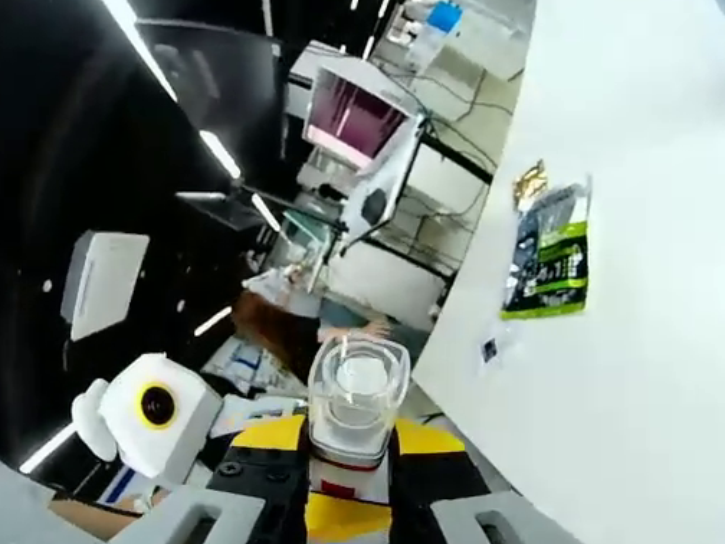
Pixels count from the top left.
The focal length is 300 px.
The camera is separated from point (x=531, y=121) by 39.1 cm.
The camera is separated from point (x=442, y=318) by 43.2 cm.
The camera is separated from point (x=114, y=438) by 10.6 cm.
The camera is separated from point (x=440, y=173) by 188.7 cm.
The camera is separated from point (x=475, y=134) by 266.3 cm.
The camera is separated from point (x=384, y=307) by 178.0 cm.
